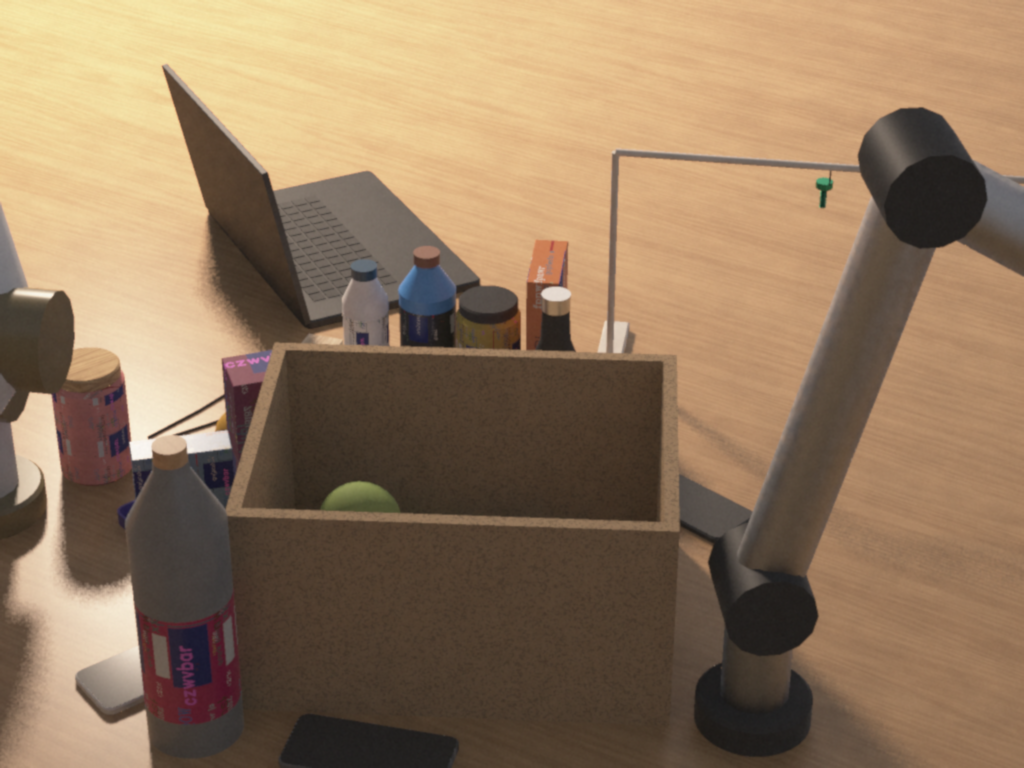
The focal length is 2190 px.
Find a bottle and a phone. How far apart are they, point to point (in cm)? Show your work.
Bottle: at (427, 303), depth: about 247.4 cm
Phone: at (363, 746), depth: about 198.6 cm
Gap across the image: about 42.1 cm
Depth gap = 247.4 - 198.6 = 48.8 cm
Total distance = sqrt(gap across the image^2 + depth gap^2) = sqrt(42.1^2 + 48.8^2) = 64.5 cm
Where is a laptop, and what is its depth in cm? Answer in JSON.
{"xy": [310, 219], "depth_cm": 285.6}
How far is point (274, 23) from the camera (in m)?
3.454
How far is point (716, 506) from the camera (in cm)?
231.0
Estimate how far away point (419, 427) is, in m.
2.209
